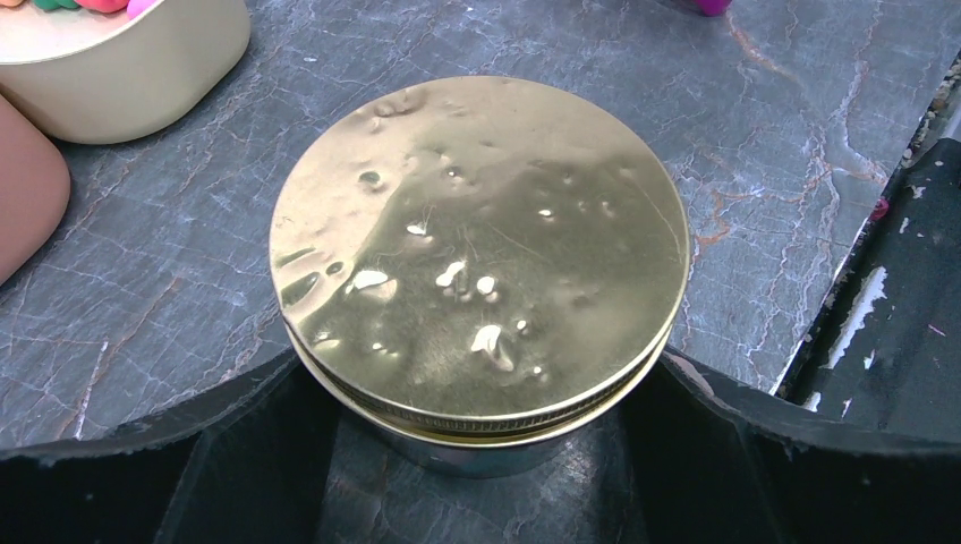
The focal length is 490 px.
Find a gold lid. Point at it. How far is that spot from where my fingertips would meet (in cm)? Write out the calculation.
Where the fingertips would meet: at (481, 335), depth ≈ 14.9 cm
Gold lid: at (478, 232), depth ≈ 9.1 cm
Ahead = object depth - fingertip depth = 9.1 - 14.9 = -5.8 cm
Right of the fingertips ≈ 0.0 cm
Down from the fingertips ≈ -2.6 cm
Total distance = √(ahead² + right² + down²) = √((-5.8)² + 0.0² + (-2.6)²) = 6.4 cm
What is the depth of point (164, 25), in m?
0.170
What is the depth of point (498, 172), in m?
0.099
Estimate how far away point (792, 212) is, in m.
0.177
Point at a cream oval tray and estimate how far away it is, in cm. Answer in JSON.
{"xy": [104, 74], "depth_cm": 16.4}
